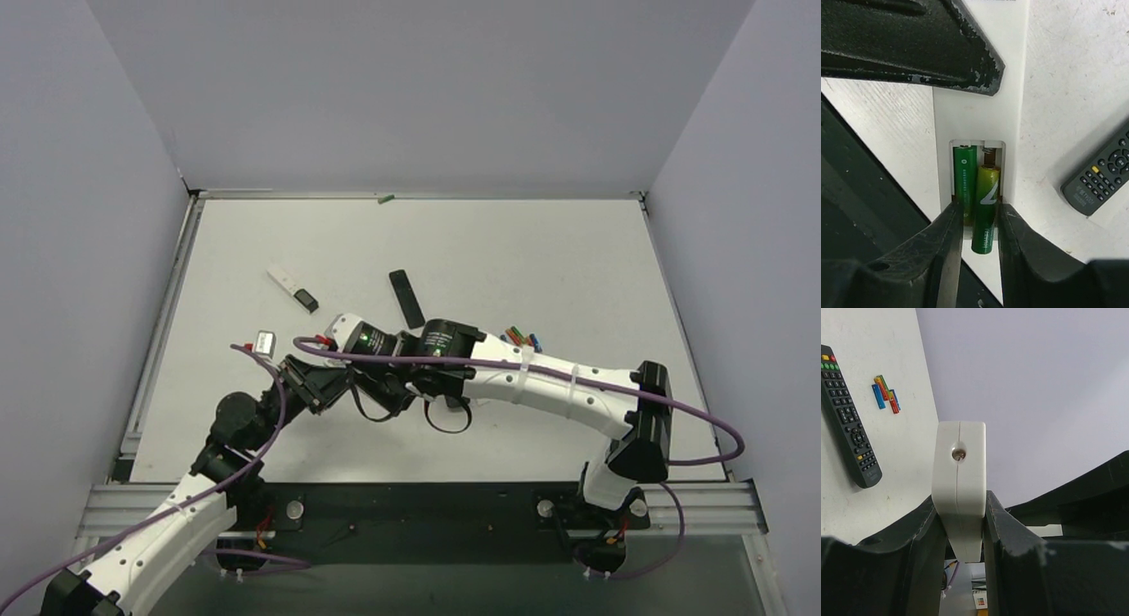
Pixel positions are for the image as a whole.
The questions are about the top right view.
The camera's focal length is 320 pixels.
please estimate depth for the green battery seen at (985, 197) It's roughly 14.2 cm from the lens.
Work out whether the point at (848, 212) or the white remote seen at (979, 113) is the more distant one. The point at (848, 212) is farther.
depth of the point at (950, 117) The camera is 12.7 cm from the point at (950, 117).
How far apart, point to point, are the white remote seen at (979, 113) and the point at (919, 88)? Somewhere around 19.4 cm.
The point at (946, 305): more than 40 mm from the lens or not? yes
